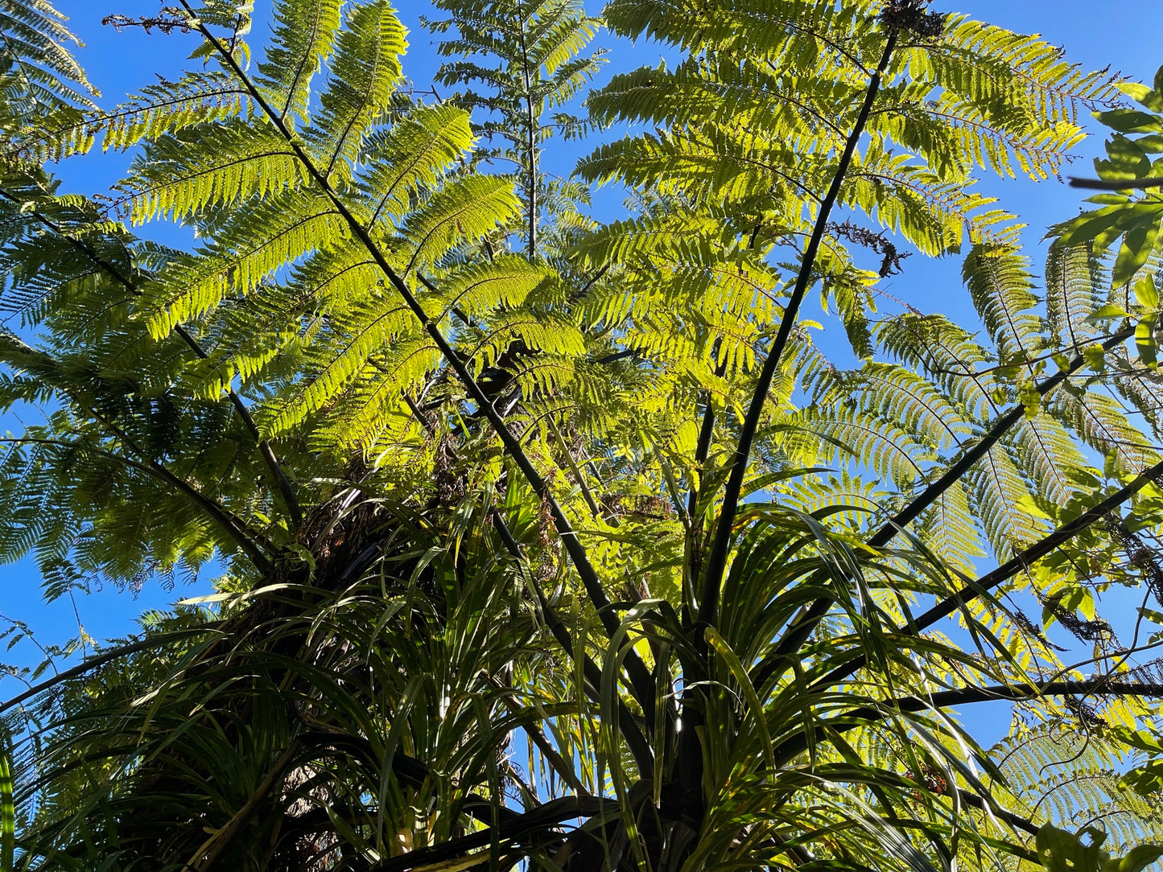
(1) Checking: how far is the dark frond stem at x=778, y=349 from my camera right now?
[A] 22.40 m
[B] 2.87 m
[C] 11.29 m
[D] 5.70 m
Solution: B
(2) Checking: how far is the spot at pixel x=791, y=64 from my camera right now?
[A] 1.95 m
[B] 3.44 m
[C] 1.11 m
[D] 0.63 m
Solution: B
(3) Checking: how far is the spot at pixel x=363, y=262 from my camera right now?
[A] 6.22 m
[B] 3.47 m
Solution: B
